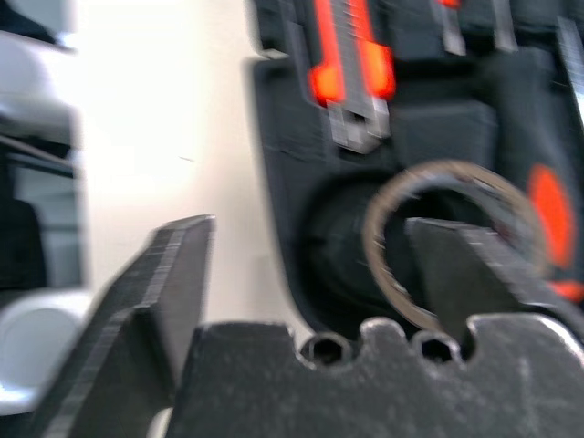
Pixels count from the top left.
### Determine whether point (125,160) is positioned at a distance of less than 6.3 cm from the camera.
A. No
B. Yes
A

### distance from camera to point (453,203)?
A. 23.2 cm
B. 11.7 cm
B

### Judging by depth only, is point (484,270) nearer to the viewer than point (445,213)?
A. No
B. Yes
B

